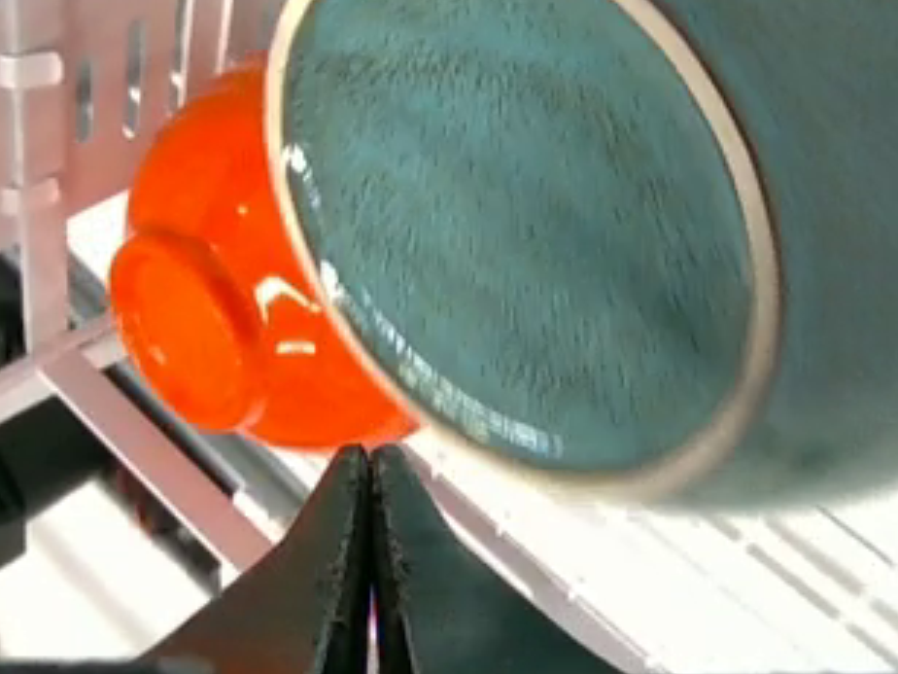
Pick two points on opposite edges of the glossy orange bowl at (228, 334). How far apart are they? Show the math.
Actual span ≈ 8.4 cm
Opposite edges: (160, 134), (296, 447)
Span in pixels = √((296 - 160)² + (447 - 134)²) = 341 px
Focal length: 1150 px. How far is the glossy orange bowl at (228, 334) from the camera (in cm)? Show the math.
Distance = focal length × actual span / span in pixels = 1150 × 8.4 / 341 = 28.3 cm
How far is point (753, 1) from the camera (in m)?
0.127
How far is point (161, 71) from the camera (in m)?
0.307
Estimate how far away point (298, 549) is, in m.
0.105
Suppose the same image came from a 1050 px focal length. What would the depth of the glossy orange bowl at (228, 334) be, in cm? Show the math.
Distance = focal length × actual span / span in pixels = 1050 × 8.4 / 341 = 25.9 cm
